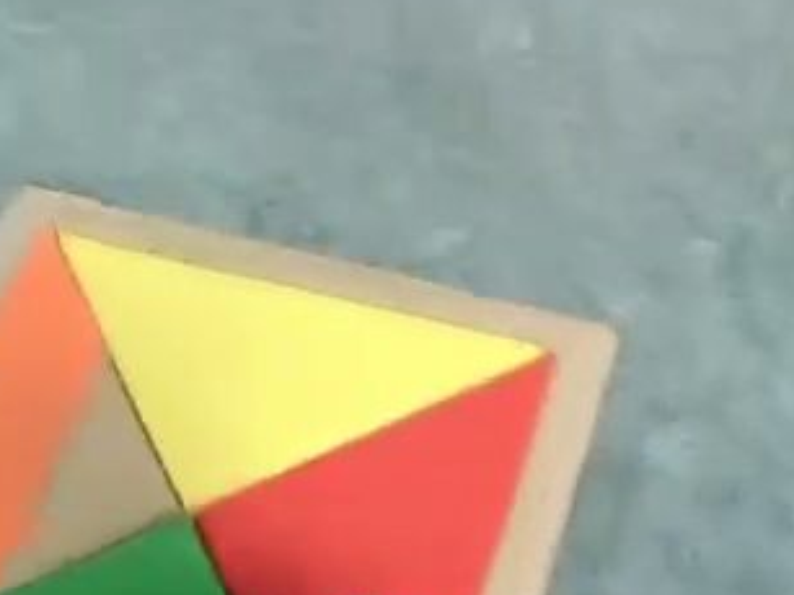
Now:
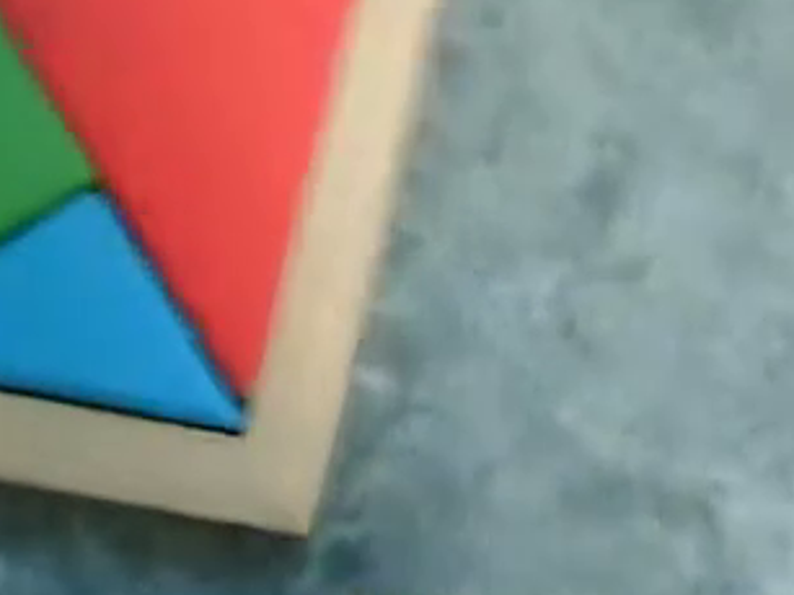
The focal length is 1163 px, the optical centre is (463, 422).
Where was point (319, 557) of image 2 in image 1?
out of view
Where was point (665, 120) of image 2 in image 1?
out of view
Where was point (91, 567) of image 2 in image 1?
out of view
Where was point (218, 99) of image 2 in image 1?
out of view
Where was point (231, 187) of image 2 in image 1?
out of view
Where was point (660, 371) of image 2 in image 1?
out of view
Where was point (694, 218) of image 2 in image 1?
out of view
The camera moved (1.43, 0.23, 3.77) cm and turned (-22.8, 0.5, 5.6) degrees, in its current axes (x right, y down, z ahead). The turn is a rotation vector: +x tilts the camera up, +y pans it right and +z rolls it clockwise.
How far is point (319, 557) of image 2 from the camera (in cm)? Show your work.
In image 1: out of view, so can't triangulate
Estimated depth ≈ 14.0 cm
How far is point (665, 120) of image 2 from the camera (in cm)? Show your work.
In image 1: out of view, so can't triangulate
Estimated depth ≈ 15.1 cm
